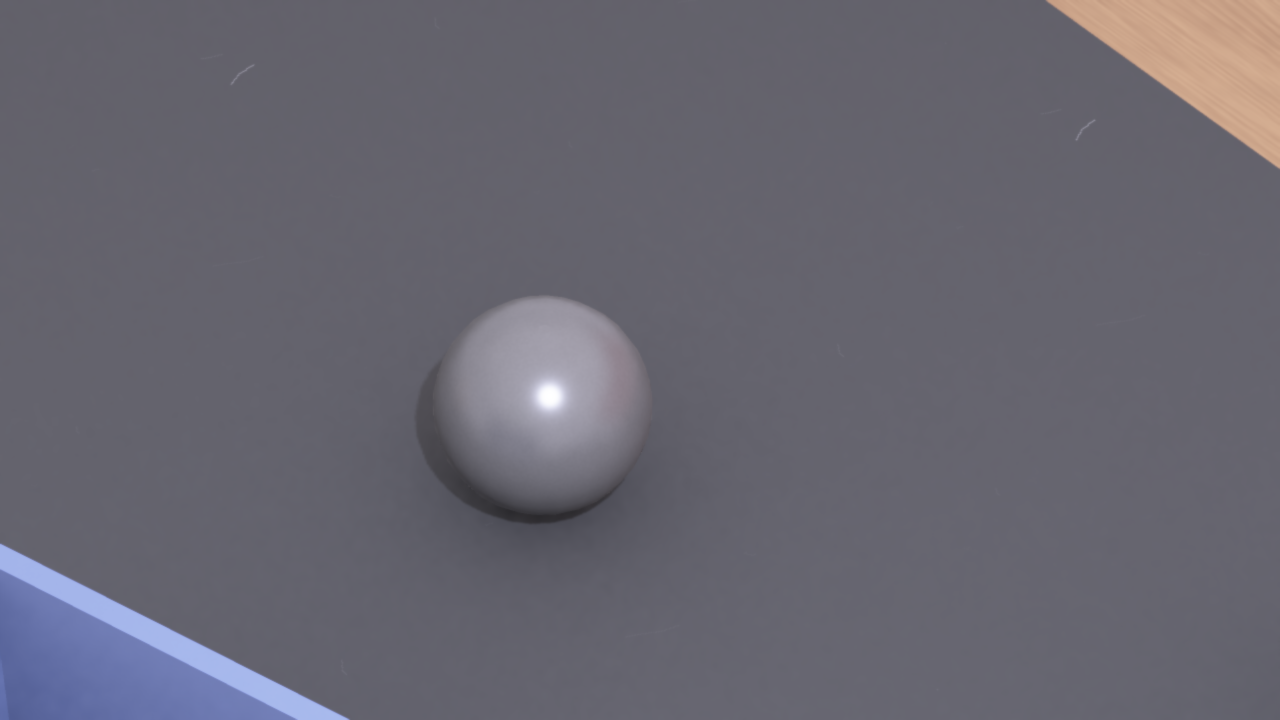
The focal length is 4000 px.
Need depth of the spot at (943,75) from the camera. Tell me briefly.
The depth is 117.0 cm.

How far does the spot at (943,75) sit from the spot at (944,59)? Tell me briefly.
Approximately 0.7 cm.

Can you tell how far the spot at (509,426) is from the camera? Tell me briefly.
That's 100.8 cm.

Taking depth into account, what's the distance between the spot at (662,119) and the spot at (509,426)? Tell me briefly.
Approximately 17.3 cm.

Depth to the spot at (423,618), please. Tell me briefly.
102.2 cm.

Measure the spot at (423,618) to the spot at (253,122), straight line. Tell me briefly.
Looks like 19.1 cm.

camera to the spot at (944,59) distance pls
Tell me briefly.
I'd say 117.5 cm.

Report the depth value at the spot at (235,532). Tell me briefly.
104.0 cm or so.

